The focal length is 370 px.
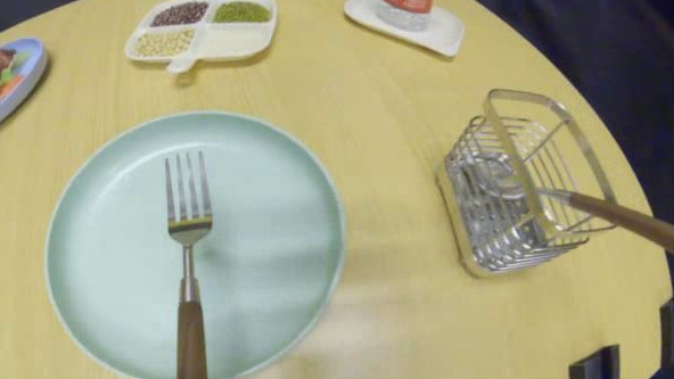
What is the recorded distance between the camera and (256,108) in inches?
12.10

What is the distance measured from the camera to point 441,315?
0.752ft

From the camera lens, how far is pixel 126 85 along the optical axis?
316 mm

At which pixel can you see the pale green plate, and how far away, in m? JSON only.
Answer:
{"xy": [266, 191], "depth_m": 0.251}

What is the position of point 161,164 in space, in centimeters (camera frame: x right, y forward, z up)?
(-12.8, 25.3, 2.5)

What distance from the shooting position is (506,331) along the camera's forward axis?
0.23m

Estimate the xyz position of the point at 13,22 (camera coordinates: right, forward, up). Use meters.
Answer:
(-0.583, 0.463, 0.471)

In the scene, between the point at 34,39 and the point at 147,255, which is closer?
the point at 147,255

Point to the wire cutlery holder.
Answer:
[516, 184]

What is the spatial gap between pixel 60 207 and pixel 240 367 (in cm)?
17.5

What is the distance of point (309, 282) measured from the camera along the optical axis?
0.714ft

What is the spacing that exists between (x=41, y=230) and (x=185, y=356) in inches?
8.01

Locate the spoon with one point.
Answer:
(608, 215)

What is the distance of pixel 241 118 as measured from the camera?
25.8cm

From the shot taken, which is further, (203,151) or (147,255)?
(203,151)

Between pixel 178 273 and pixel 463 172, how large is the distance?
20.8 cm

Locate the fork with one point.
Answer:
(190,304)

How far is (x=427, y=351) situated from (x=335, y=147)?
0.18 meters

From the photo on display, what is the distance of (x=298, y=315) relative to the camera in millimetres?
204

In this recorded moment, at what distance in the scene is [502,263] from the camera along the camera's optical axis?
21.7 cm

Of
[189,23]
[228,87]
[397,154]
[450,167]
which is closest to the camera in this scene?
[450,167]
